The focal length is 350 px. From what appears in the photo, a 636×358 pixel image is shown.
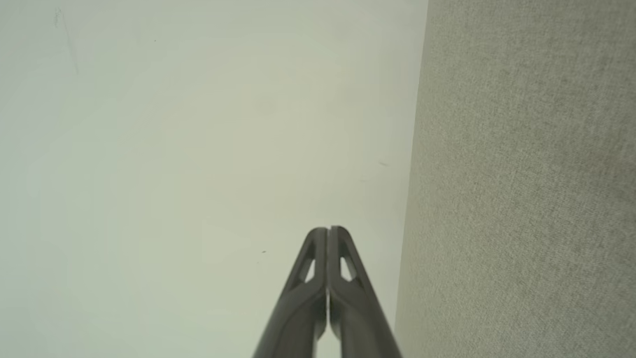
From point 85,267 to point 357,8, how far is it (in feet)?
2.404

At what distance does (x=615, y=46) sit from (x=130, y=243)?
0.782 m

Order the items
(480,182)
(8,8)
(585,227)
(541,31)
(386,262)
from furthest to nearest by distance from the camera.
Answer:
(386,262)
(8,8)
(480,182)
(541,31)
(585,227)

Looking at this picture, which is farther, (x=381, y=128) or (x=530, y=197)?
(x=381, y=128)

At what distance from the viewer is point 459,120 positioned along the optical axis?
11.97 inches

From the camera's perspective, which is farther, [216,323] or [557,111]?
[216,323]

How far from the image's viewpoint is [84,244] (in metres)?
0.705

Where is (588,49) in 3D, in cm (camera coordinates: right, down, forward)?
(12.8, -6.2, 15.6)

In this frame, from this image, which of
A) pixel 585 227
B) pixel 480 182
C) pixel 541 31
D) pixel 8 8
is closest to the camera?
pixel 585 227

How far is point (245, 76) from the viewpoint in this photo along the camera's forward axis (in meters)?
0.582

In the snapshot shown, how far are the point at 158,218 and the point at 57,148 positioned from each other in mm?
208

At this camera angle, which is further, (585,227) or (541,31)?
(541,31)

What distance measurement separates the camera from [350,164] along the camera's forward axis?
0.640 meters

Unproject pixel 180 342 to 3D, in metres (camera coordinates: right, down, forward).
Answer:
(-0.312, 0.373, 0.773)

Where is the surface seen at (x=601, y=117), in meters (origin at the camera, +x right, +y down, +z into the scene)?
(0.129, -0.029, 0.149)

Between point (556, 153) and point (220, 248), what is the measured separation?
64.9 cm

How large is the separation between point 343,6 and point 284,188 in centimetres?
32.4

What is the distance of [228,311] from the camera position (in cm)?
78.1

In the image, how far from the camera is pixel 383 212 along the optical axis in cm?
67.8

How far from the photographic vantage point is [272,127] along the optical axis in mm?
615

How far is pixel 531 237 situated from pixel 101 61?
64.1 centimetres

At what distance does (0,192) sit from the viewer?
2.176ft

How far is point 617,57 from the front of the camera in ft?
0.458
